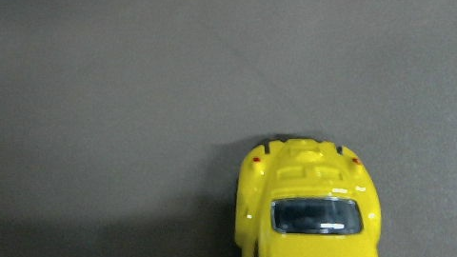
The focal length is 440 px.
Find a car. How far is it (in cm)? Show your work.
Position in the image: (307, 209)
Opposite edges: (235, 223), (380, 223)
Span in the image = 380 - 235 = 145 px
Actual span: about 4.4 cm
Depth = focal length * actual span / span in the image = 440 * 4.4 / 145 = 13.4 cm
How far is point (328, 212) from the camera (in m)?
0.13
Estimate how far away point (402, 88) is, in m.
0.16
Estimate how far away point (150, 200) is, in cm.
16.2
